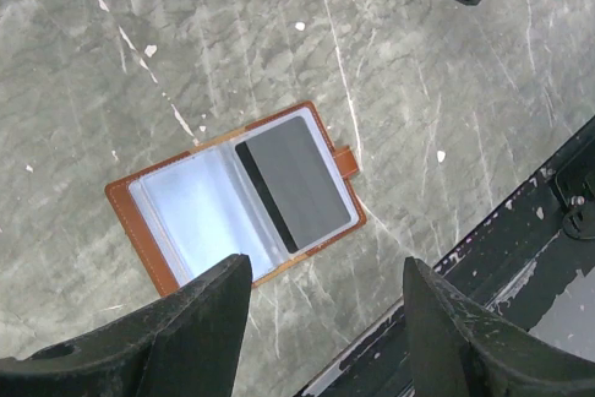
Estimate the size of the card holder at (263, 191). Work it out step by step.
Real size ≈ 16.6 cm
Edge pixels: (137, 253), (355, 161)
Size in the image = √((355 − 137)² + (253 − 161)²) = 237 px
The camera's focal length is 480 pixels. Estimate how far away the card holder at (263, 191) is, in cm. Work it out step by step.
Distance from the camera = focal length × real size ÷ size in the image = 480 × 16.6 ÷ 237 = 33.6 cm
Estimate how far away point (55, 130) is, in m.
0.289
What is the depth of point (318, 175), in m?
0.350
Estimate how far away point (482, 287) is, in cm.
43.2
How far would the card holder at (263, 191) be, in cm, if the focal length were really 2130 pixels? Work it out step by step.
Distance from the camera = focal length × real size ÷ size in the image = 2130 × 16.6 ÷ 237 = 149.2 cm
